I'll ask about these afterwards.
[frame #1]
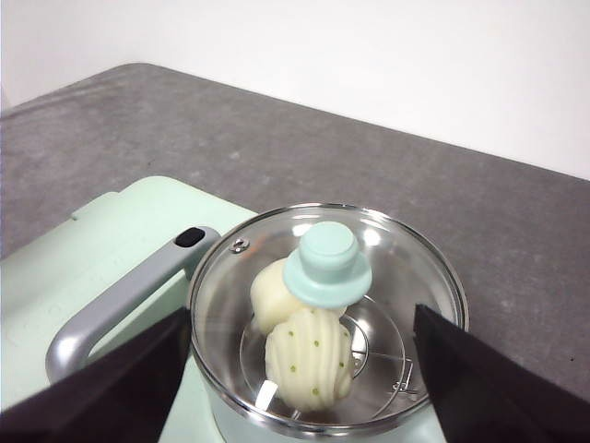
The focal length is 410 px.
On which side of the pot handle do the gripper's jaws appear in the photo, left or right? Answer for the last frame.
right

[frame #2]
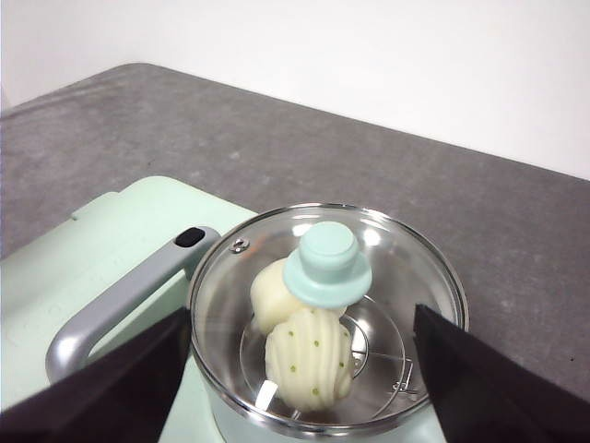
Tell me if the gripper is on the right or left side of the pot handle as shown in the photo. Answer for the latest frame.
right

